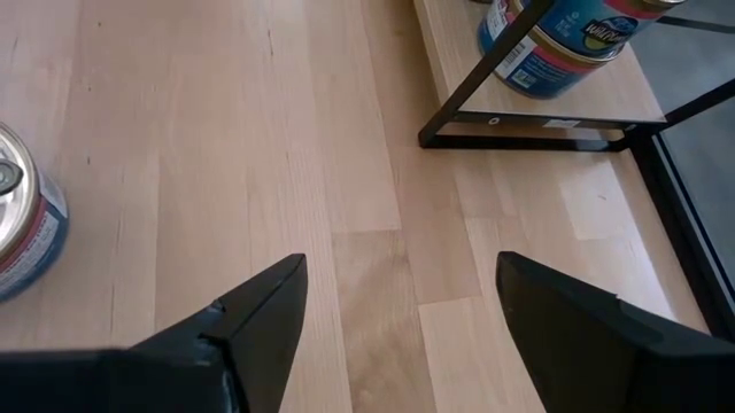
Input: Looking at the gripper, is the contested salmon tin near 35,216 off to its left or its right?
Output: left
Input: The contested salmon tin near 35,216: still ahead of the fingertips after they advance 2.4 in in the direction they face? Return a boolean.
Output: false
